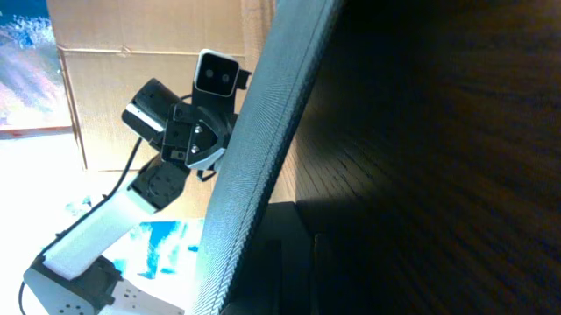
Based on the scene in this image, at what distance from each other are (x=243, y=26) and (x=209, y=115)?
65.4 cm

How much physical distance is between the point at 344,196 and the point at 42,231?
50.96 inches

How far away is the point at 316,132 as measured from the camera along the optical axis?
0.181 metres

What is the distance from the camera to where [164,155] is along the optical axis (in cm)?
31.2

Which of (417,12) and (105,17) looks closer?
(417,12)

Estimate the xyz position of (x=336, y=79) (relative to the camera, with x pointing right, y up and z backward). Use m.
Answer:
(0.029, 0.038, -0.139)

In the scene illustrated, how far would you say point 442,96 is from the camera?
68 millimetres

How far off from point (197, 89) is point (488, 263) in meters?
0.301

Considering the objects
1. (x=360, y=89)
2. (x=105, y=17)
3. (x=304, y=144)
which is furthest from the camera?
(x=105, y=17)

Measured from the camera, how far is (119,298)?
470 millimetres

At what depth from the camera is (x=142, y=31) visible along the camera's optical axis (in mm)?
839

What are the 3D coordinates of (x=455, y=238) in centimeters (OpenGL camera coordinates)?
(4.3, -2.0, -6.9)

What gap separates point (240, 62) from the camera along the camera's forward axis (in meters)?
0.897

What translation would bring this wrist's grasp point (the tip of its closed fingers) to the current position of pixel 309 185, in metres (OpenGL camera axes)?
(0.024, 0.013, -0.117)

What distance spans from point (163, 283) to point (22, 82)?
0.892m

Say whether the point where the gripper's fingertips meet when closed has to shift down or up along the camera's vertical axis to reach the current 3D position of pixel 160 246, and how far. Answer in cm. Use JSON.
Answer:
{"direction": "down", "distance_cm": 33.1}

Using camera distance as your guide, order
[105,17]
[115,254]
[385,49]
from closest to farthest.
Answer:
[385,49], [105,17], [115,254]

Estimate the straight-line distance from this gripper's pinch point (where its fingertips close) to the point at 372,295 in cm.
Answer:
5.1

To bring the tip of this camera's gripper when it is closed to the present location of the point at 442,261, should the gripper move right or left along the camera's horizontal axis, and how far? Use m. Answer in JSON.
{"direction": "right", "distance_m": 0.043}

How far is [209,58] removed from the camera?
303 millimetres

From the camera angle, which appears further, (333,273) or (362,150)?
(362,150)

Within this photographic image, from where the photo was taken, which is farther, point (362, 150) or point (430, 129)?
point (362, 150)

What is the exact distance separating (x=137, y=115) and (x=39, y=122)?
31.39 inches

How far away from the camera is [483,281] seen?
61 millimetres

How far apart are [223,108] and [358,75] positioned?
0.768 ft

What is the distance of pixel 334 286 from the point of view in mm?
65

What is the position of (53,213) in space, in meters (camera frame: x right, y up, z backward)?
(-0.814, -0.209, -1.019)
